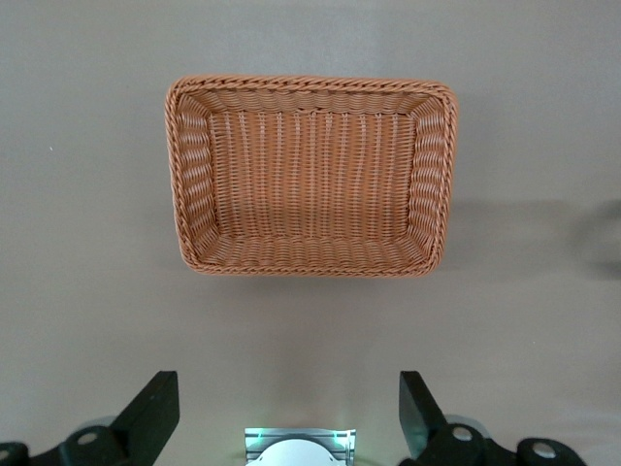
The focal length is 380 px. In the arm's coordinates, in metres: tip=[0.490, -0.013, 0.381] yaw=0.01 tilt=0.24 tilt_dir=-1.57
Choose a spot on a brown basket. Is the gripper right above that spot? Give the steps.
Brown basket: pixel (189, 175)
Spot straight below the gripper: (305, 193)
Error right in the picture: about -0.144 m
Error up in the picture: about 0.036 m
Picture right, in the arm's axes = (cos(yaw), sin(yaw)) = (cos(0.01), sin(0.01)) = (1.000, 0.010)
Picture up, in the arm's axes = (-sin(yaw), cos(yaw)) = (-0.010, 1.000)
Move = error right * picture right + error up * picture up = -0.144 * (1.000, 0.010) + 0.036 * (-0.010, 1.000) = (-0.144, 0.035) m
New position = tip + move = (0.490, -0.013) + (-0.144, 0.035) = (0.346, 0.022) m
Distance to move = sqrt((-0.144)^2 + 0.035^2) = 0.148 m
Lined up (within 0.02 m)? 0.148 >= 0.02, so no
